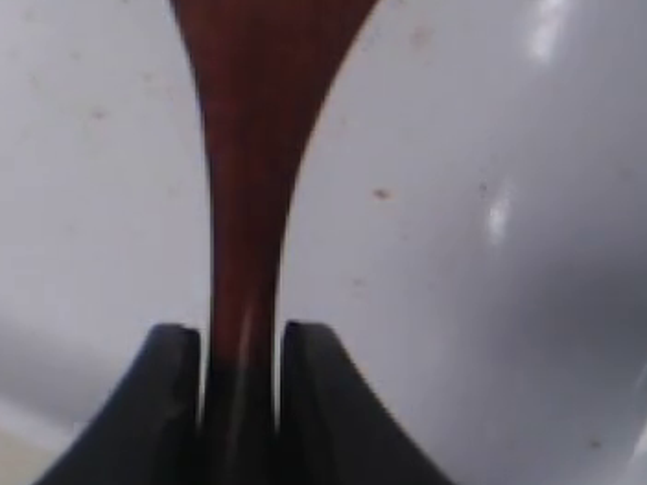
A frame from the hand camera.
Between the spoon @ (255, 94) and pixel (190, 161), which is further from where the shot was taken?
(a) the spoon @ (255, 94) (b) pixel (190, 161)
b
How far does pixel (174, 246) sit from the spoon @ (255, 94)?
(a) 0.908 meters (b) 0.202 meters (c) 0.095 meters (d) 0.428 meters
c
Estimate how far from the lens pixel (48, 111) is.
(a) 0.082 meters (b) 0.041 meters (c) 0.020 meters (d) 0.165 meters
d
